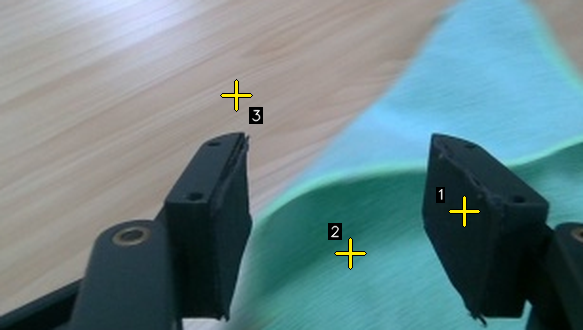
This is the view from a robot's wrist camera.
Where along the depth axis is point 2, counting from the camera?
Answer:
19.1 centimeters
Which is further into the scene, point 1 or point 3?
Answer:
point 3
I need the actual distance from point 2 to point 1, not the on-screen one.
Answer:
10.9 centimeters
